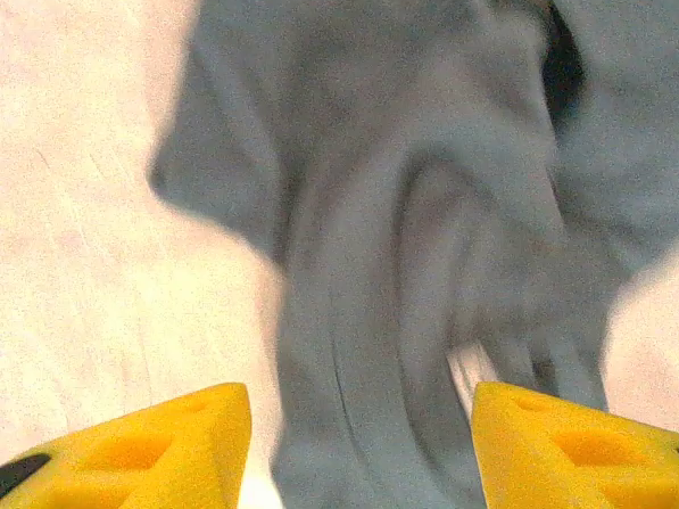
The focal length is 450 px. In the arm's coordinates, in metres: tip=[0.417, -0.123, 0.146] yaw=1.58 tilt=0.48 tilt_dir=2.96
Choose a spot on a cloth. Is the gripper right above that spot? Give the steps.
Cloth: at (362, 128)
Spot straight below the gripper: (333, 317)
Offset right in the image: about 0.015 m
Offset up in the image: about 0.091 m
Image right, in the arm's axes = (cos(yaw), sin(yaw)) = (cos(1.58), sin(1.58)) = (-0.009, 1.000)
Image up, in the arm's axes = (-sin(yaw), cos(yaw)) = (-1.000, -0.009)
Move = offset right * image right + offset up * image up = 0.015 * (-0.009, 1.000) + 0.091 * (-1.000, -0.009) = (-0.091, 0.014) m
New position = tip + move = (0.417, -0.123) + (-0.091, 0.014) = (0.326, -0.109) m
Length of the move = sqrt((-0.091)^2 + 0.014^2) = 0.092 m
Lined up (within 0.02 m)? 0.092 >= 0.02, so no
